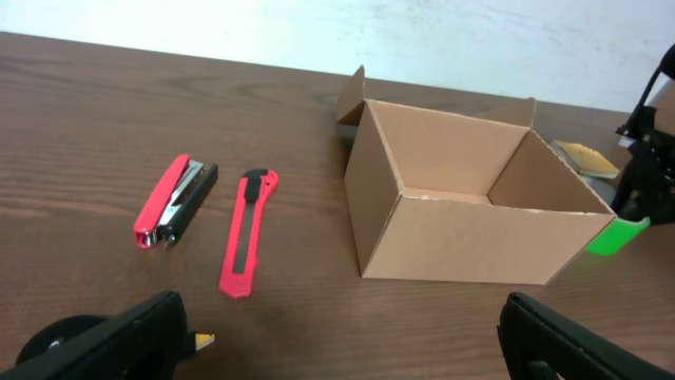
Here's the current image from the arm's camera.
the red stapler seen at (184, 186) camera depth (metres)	0.298
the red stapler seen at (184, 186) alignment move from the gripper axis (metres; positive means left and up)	(0.137, -0.055)
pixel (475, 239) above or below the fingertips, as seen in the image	above
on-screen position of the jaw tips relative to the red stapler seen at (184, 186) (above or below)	below
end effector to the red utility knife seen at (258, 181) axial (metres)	0.240
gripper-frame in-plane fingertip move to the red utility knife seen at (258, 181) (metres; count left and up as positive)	(0.081, -0.069)
